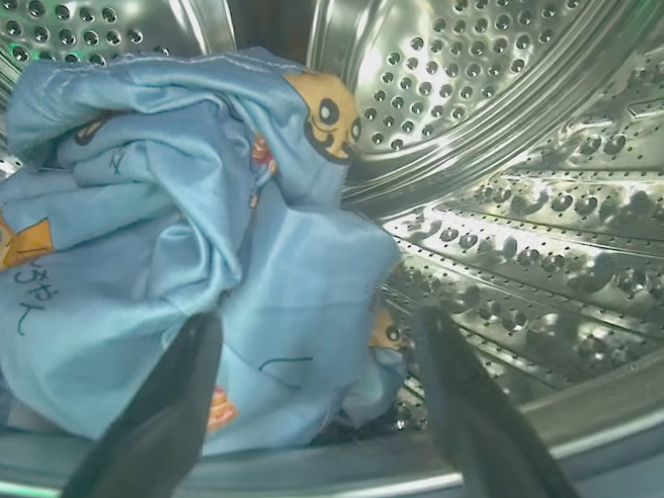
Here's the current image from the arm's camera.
distance camera the clothes @ (170, 253)
(in centimeters) -> 14.0 centimeters
Tell me the distance from the camera to the spot at (617, 40). (in centimeters) -> 30.8 centimeters
By what amount is the spot at (268, 1) deeper than the spot at (452, 371)? (in centimeters) -> 21.5 centimeters
Looking at this photo, what's the depth of the spot at (192, 149)? (in centimeters) -> 13.7 centimeters
What distance separates the spot at (60, 241) from the camera? (in centimeters) -> 16.0 centimeters
